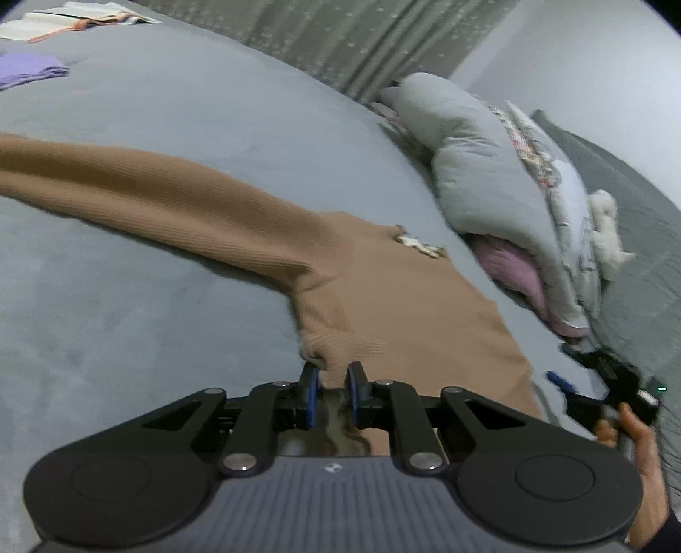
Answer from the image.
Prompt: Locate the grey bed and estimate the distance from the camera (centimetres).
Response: 192,106, 33 centimetres

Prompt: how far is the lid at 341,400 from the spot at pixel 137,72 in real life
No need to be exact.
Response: I can't spot any lid.

